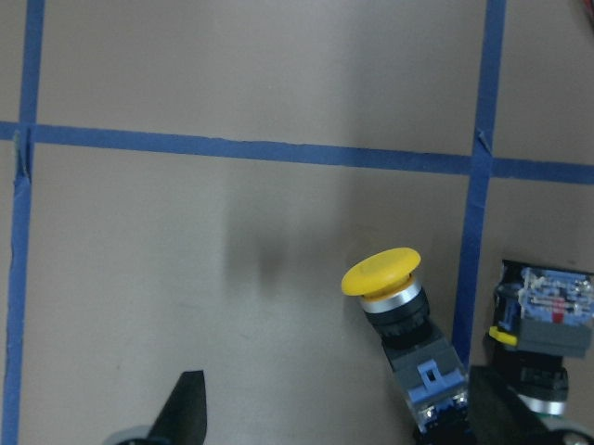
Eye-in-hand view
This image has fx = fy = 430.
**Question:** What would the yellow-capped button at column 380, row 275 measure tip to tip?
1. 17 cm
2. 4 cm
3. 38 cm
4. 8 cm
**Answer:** 2.

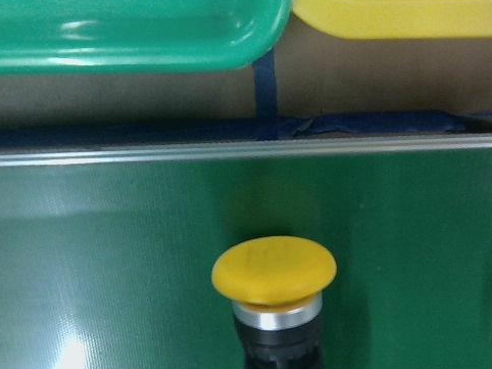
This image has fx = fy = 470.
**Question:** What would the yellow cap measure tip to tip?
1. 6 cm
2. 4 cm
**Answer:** 2.

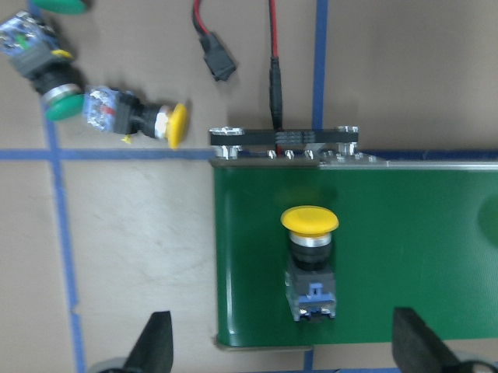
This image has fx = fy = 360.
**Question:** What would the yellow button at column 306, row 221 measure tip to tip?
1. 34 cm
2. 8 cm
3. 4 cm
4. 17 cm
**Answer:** 3.

